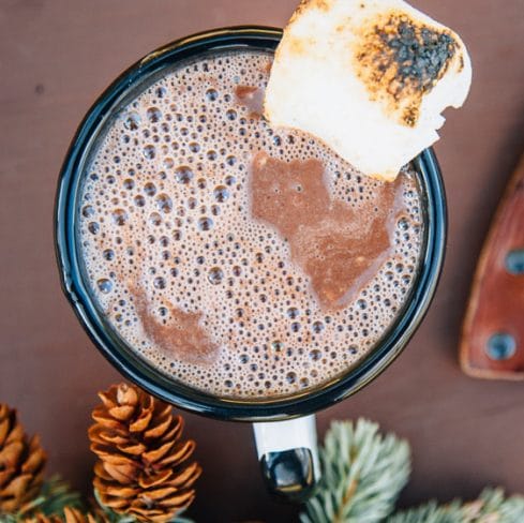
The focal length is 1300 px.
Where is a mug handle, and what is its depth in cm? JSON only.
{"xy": [288, 457], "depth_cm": 29.2}
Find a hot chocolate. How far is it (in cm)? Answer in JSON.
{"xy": [239, 237], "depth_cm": 29.2}
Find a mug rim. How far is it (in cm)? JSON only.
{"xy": [134, 360], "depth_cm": 29.2}
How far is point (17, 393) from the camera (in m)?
0.341
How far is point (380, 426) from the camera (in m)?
0.341
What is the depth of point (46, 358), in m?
0.339
